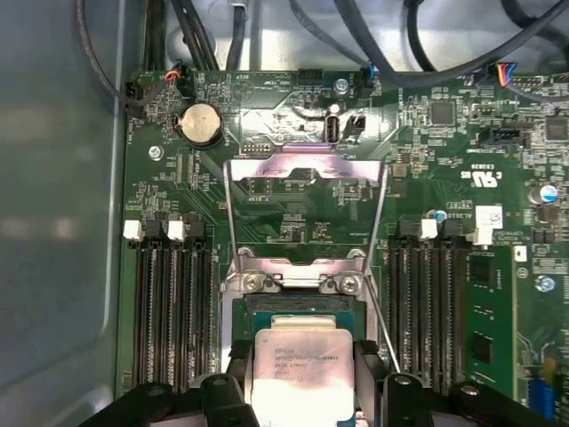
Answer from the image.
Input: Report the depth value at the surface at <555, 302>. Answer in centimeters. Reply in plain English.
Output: The surface at <555, 302> has a depth from the camera of 17.1 centimeters.
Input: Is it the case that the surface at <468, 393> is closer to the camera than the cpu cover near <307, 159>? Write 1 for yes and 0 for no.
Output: 1
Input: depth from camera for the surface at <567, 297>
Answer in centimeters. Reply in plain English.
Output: Measured from the camera, the surface at <567, 297> is 17.1 centimeters away.
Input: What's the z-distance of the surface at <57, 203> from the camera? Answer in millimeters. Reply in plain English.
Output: In camera coordinates, the surface at <57, 203> has a depth of 133 millimeters.
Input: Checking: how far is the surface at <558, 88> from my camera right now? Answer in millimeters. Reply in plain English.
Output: The z-distance from the camera to the surface at <558, 88> is 179 millimeters.
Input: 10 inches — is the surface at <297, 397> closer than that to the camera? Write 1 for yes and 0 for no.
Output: 1
